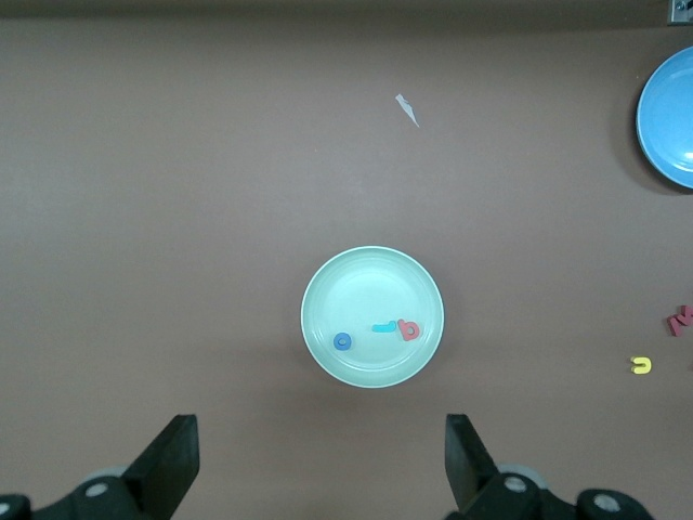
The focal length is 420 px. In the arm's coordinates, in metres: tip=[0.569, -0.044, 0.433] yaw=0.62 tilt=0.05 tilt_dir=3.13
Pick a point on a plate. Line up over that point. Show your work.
Plate: pixel (371, 309)
Spot straight below the gripper: (354, 289)
Error right in the picture ≈ 0.024 m
Error up in the picture ≈ -0.028 m
Picture right, in the arm's axes = (cos(yaw), sin(yaw)) = (cos(0.62), sin(0.62)) = (0.814, 0.581)
Picture up, in the arm's axes = (-sin(yaw), cos(yaw)) = (-0.581, 0.814)
Move = error right × picture right + error up × picture up = 0.024 × (0.814, 0.581) + (-0.028) × (-0.581, 0.814) = (0.036, -0.009) m
Target = tip + move = (0.569, -0.044) + (0.036, -0.009) = (0.605, -0.053) m
Length of the move = √(0.036² + (-0.009)²) = 0.037 m
Lined up to begin with (within 0.02 m)? 0.037 ≥ 0.02, so no
